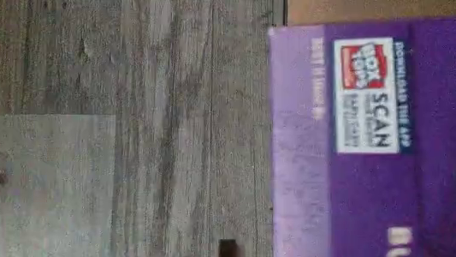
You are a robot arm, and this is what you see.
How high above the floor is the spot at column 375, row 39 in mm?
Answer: About 272 mm.
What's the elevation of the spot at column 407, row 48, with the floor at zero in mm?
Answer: About 272 mm.
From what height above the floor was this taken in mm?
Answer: About 388 mm.
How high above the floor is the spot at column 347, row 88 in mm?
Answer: About 271 mm.
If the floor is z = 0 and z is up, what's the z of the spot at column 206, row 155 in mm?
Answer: About 0 mm.
